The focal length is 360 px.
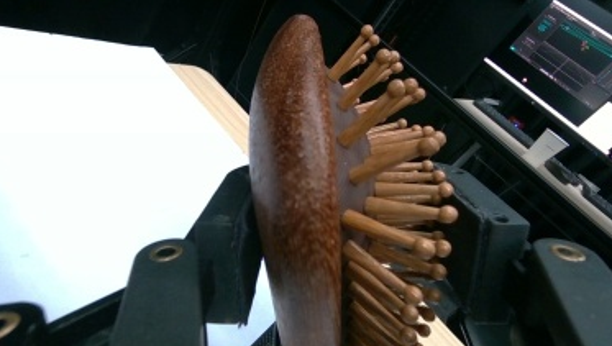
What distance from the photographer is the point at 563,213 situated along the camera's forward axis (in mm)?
851

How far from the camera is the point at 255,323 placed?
0.261 meters

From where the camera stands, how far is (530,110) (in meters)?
1.426

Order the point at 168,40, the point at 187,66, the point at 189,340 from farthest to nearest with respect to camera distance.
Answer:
the point at 168,40 → the point at 187,66 → the point at 189,340

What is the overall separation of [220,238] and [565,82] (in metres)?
1.556

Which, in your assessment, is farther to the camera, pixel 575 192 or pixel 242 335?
pixel 575 192

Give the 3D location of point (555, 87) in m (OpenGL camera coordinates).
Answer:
(0.917, 0.314, -1.275)

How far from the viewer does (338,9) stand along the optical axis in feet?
3.504

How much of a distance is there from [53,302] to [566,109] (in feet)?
5.107

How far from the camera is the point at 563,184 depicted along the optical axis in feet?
3.499

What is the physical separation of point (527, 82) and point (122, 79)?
4.675ft

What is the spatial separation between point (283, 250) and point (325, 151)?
0.066 feet

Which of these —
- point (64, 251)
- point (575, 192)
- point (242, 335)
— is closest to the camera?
point (64, 251)

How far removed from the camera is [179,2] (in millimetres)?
1405

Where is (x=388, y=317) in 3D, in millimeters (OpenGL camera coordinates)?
(17, -30, -73)

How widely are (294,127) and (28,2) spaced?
1.339 meters

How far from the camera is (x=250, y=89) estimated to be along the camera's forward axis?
1.566m

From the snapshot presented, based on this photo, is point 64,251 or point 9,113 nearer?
point 64,251

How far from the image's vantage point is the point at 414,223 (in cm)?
8.2

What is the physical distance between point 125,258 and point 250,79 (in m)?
1.375

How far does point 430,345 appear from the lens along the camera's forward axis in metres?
0.366

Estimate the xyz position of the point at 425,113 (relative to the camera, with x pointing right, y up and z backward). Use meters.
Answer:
(0.561, 0.276, -1.649)

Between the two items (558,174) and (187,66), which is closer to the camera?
(187,66)
